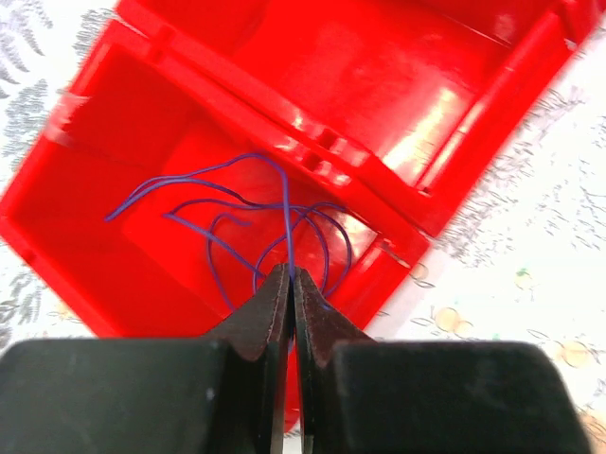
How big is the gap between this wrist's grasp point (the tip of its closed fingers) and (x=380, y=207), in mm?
45

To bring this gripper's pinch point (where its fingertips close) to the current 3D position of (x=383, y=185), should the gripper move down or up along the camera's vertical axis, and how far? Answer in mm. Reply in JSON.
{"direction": "up", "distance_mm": 35}

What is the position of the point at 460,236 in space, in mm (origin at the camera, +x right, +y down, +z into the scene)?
(89, 3, 199)

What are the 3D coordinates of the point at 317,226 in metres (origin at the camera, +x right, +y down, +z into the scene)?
(0.013, -0.002, 0.217)

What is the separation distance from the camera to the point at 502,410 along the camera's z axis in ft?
0.099

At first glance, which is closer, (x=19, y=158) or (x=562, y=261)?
(x=562, y=261)

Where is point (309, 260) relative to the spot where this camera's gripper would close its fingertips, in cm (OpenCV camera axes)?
(0.9, 0.0, 6.8)

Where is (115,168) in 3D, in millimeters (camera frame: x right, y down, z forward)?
(-104, -36, 213)

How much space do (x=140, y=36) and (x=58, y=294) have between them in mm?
123

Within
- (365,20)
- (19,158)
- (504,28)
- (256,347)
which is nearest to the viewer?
(256,347)

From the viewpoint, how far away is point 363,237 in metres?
0.211

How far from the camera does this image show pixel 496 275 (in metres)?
0.193

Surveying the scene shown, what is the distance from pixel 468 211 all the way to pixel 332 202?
0.073m

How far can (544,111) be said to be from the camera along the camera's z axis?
192 millimetres

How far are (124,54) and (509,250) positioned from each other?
215mm

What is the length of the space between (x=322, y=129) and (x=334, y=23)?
0.120 metres

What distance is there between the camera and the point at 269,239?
0.225 meters

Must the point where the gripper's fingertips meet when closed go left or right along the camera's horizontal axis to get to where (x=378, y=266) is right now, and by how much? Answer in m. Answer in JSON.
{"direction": "right", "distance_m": 0.039}

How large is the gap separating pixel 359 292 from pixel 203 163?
13.4 centimetres

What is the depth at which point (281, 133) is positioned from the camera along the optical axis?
0.145m

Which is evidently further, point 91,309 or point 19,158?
point 19,158

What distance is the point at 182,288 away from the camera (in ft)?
0.754

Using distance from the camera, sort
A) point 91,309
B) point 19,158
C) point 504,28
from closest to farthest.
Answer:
point 91,309 → point 504,28 → point 19,158

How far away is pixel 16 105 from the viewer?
0.288 m

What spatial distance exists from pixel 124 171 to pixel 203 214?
5.2 centimetres

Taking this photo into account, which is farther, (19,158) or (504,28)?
(19,158)

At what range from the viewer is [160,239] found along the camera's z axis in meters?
0.244
